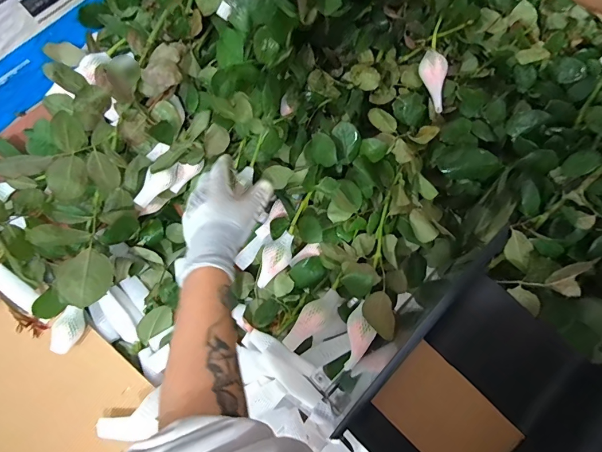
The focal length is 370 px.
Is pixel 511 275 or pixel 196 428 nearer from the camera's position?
pixel 196 428

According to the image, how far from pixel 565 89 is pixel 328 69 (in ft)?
1.102

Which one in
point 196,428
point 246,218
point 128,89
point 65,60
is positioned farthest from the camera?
point 65,60

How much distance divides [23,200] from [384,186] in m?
0.492

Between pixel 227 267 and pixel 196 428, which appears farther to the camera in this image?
pixel 227 267

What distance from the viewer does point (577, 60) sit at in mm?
492

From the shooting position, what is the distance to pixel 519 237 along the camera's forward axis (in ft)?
1.257

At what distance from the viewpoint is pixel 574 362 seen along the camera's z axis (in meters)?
0.374

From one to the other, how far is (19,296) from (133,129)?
26.1cm

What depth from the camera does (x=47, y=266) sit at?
518mm

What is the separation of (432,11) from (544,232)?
32.2cm

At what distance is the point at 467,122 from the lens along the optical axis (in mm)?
489

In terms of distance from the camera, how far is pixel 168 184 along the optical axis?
1.684 feet

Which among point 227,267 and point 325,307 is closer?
point 227,267

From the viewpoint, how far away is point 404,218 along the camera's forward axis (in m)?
0.442

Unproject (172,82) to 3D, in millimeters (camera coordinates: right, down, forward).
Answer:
(-165, -184, 471)

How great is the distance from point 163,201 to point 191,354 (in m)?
0.290

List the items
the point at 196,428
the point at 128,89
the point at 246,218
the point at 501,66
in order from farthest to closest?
1. the point at 501,66
2. the point at 128,89
3. the point at 246,218
4. the point at 196,428

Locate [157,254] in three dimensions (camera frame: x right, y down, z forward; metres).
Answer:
(-0.197, 0.039, 0.505)

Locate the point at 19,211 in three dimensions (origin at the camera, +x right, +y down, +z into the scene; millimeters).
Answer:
(-385, -20, 503)

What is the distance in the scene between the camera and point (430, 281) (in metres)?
0.484

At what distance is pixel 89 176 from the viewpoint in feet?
1.450

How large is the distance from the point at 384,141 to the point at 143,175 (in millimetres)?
325
